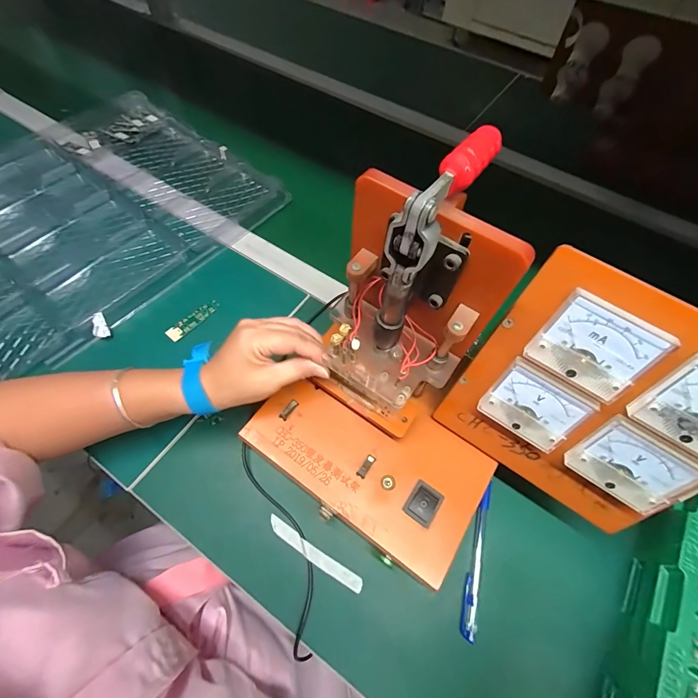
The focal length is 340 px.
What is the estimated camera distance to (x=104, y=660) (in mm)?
189

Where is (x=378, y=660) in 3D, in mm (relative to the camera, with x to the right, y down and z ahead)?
(26, 270, 299)

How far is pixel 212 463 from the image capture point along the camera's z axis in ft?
1.20

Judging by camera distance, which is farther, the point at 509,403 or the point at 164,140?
the point at 164,140

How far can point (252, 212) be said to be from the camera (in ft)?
1.75

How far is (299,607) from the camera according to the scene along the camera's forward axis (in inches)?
12.20

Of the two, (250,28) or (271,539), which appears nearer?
(271,539)

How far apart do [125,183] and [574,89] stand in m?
0.75

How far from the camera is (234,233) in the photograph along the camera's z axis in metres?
0.52

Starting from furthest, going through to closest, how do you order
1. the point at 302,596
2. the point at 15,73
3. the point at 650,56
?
the point at 15,73
the point at 650,56
the point at 302,596

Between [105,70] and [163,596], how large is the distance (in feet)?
3.76

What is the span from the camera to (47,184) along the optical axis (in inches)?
20.95

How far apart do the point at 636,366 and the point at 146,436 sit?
44.5cm

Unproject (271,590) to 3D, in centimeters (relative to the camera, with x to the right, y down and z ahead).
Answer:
(-7.1, 22.1, 31.6)

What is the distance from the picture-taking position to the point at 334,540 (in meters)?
0.34

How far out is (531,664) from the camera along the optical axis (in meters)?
0.35

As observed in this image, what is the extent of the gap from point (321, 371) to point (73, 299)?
372 millimetres

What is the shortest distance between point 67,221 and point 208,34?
2.027ft

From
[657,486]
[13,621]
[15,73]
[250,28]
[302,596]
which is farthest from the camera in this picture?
[250,28]

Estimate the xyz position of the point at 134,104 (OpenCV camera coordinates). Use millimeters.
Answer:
(-386, -440, 620)

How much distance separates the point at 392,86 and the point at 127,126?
70.0cm

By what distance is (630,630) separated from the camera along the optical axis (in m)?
0.30

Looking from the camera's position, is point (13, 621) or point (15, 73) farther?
point (15, 73)
